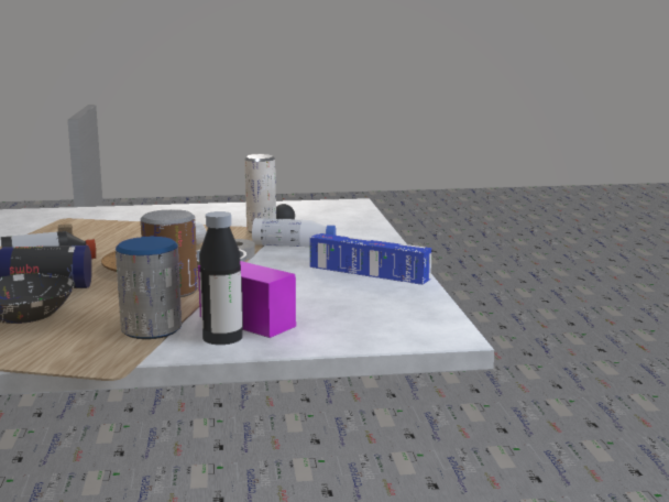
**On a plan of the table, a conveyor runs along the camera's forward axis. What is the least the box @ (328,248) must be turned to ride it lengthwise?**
62°

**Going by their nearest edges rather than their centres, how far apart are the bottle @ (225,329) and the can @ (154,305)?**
3.1 centimetres

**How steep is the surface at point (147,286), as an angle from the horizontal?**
90°

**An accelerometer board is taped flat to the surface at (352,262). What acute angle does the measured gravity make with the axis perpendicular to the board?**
90°

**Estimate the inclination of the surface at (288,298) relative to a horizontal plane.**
90°

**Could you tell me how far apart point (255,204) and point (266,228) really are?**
9.5 centimetres

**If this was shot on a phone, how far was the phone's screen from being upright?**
16°

